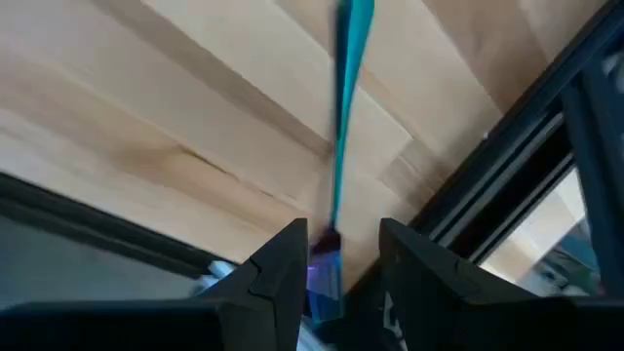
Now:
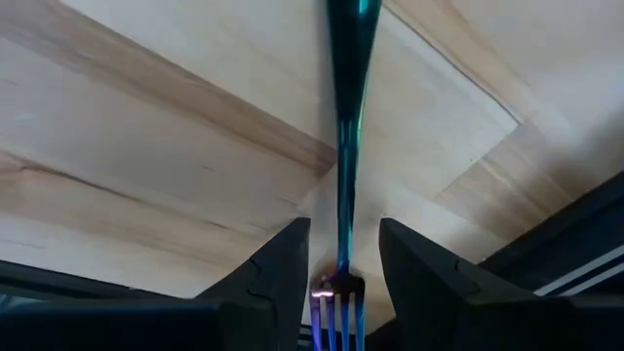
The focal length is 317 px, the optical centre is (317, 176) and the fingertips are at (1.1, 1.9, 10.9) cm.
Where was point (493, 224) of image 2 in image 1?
[409, 197]
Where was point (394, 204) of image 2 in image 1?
[359, 181]
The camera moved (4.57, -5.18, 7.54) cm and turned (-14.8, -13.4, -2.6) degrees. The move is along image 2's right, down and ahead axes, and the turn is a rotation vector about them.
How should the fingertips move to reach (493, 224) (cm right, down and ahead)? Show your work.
Match in image 1: (409, 197)
Lens distortion: small
With the camera's turn undone = (409, 197) rotated by (14.8, 13.4, 2.6) degrees = (500, 118)
Disparity in y = 118 - 224 = -106 px
Pixels from centre = 118 - 176 = -58 px
Depth = (focal length * move down - pixels from centre * move ahead) / disparity = (317 * (-5.18) - (-58) * 7.54) / (-106) = (-1642.06 - (-437.32)) / (-106) = -1204.74 / (-106) = 11.4 cm
Right of the camera = (x - centre x) * depth / focal length = (493 - 317) * 11.4 / 317 = 6.3 cm
Down from the camera = (y - centre y) * depth / focal length = (224 - 176) * 11.4 / 317 = 1.7 cm
From the fingertips = (right, down, depth) - fingertips = (6.3, 1.7, 11.4) - (1.1, 1.9, 10.9) = (5.2, -0.2, 0.5) cm
If I closed now, would that point be between the fingertips? no
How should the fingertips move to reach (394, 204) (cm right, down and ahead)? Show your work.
Match in image 1: (359, 181)
Lens distortion: small
With the camera's turn undone = (359, 181) rotated by (14.8, 13.4, 2.6) degrees = (443, 99)
Disparity in y = 99 - 204 = -105 px
Pixels from centre = 99 - 176 = -77 px
Depth = (focal length * move down - pixels from centre * move ahead) / disparity = (317 * (-5.18) - (-77) * 7.54) / (-105) = (-1642.06 - (-580.58)) / (-105) = -1061.48 / (-105) = 10.1 cm
Right of the camera = (x - centre x) * depth / focal length = (394 - 317) * 10.1 / 317 = 2.5 cm
Down from the camera = (y - centre y) * depth / focal length = (204 - 176) * 10.1 / 317 = 0.9 cm
From the fingertips = (right, down, depth) - fingertips = (2.5, 0.9, 10.1) - (1.1, 1.9, 10.9) = (1.4, -1.0, -0.8) cm
If I closed now, would that point be between the fingertips? maybe
